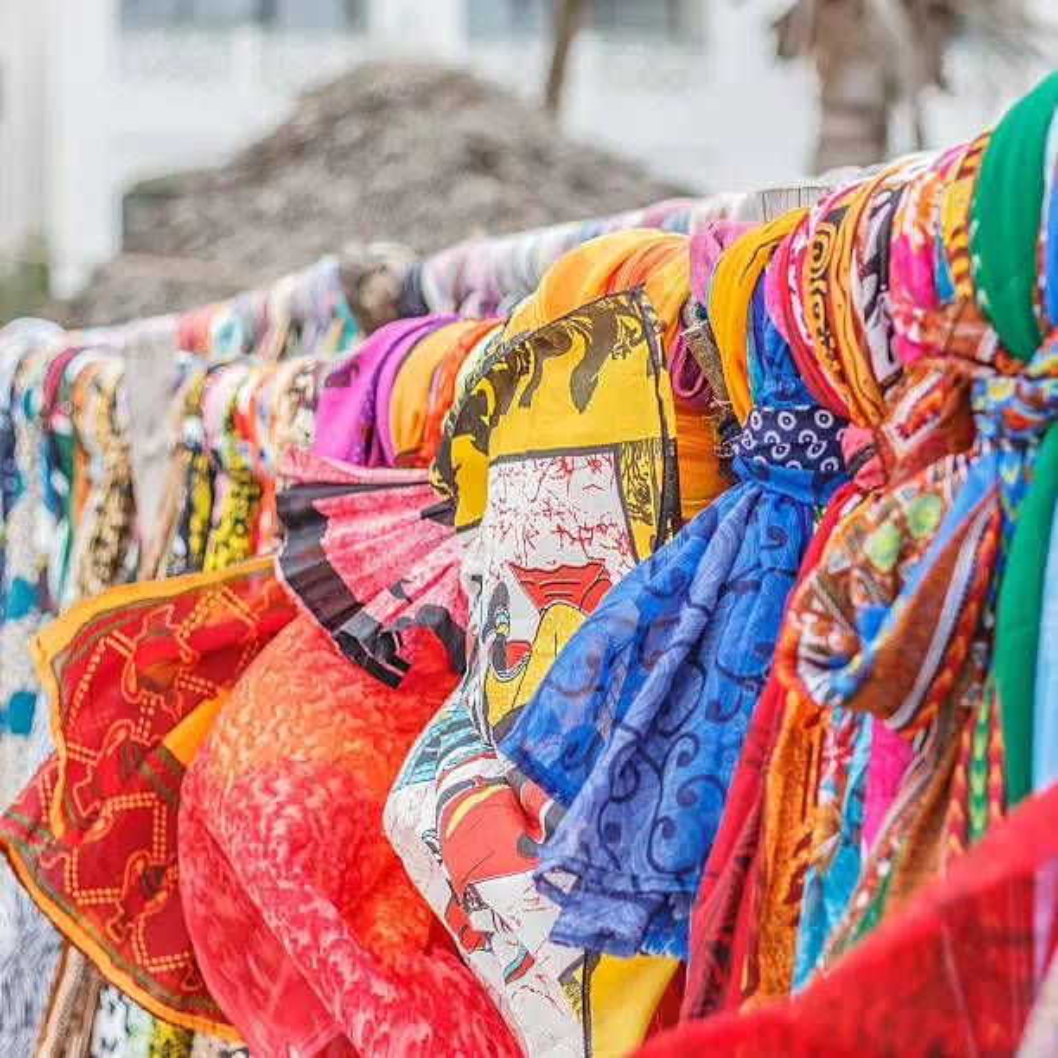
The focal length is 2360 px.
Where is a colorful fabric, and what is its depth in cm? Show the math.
Location: (531, 592)
Edge pixels: (526, 1048), (567, 317)
Size in the image = sqrt((567 - 526)^2 + (1048 - 317)^2) = 732 px
Real size ≈ 64.2 cm
Distance from the camera = focal length * real size / size in the image = 2360 * 64.2 / 732 = 207.0 cm
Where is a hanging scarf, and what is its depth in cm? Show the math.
Location: (676, 683)
Edge pixels: (578, 943), (796, 216)
Size in the image = sqrt((796 - 578)^2 + (943 - 216)^2) = 759 px
Real size ≈ 60.7 cm
Distance from the camera = focal length * real size / size in the image = 2360 * 60.7 / 759 = 188.7 cm
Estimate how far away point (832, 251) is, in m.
1.779
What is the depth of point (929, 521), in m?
1.681
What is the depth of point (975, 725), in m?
1.662
